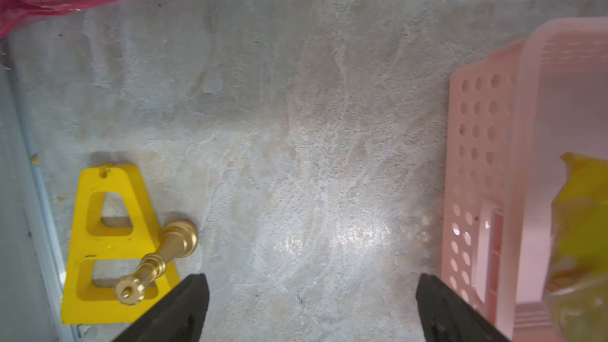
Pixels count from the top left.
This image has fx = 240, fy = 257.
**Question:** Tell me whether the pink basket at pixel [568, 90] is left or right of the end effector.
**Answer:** Right

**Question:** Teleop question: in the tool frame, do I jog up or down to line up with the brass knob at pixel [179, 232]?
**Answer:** Down

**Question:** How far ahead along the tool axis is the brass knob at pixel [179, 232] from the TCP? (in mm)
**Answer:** 82 millimetres

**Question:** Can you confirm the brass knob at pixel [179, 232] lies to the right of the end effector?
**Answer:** No

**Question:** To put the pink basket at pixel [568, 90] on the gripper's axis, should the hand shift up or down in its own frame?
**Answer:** Up

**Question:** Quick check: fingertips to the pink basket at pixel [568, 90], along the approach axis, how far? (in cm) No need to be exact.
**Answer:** 14 centimetres

